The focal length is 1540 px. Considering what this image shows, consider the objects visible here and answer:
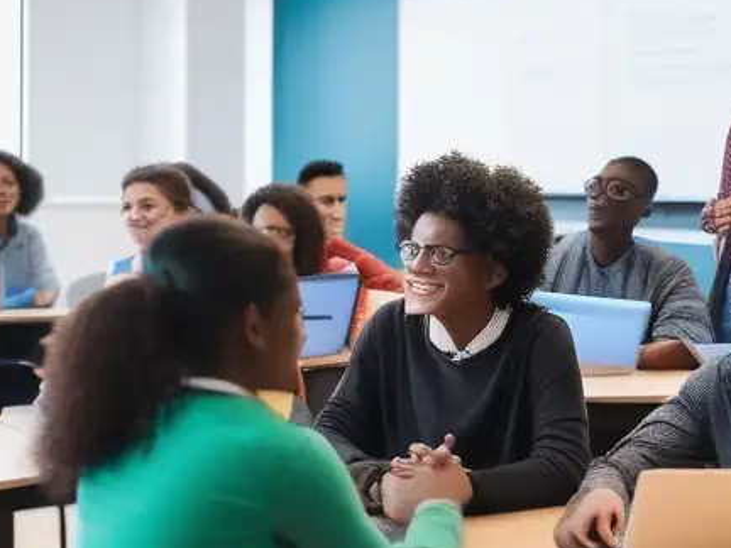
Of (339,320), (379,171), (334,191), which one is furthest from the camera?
(379,171)

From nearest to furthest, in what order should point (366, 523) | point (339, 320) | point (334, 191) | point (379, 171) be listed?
point (366, 523), point (339, 320), point (334, 191), point (379, 171)

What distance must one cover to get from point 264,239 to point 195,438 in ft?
0.86

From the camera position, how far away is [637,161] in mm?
4218

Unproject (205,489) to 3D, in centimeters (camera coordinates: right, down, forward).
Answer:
(-16, 22, 155)

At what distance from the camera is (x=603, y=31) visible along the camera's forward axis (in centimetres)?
747

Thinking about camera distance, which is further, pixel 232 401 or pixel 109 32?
pixel 109 32

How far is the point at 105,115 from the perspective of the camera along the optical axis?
9129mm

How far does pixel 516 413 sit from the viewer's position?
96.6 inches

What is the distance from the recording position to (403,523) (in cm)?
214

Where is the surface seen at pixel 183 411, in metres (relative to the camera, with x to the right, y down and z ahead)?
(-0.19, 0.15, 1.61)

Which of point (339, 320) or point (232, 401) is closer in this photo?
point (232, 401)

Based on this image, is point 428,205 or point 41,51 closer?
point 428,205

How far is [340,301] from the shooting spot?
4.23 meters

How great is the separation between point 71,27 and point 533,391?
701 cm

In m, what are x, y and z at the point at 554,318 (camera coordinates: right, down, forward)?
(0.30, 0.07, 2.52)

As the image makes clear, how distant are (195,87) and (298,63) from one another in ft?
2.03

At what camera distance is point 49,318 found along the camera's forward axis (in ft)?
16.3

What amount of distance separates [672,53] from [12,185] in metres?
3.08

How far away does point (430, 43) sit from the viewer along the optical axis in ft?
27.4

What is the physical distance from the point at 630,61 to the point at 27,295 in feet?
10.6

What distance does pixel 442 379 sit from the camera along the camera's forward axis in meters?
2.51

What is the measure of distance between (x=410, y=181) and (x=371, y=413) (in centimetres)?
39
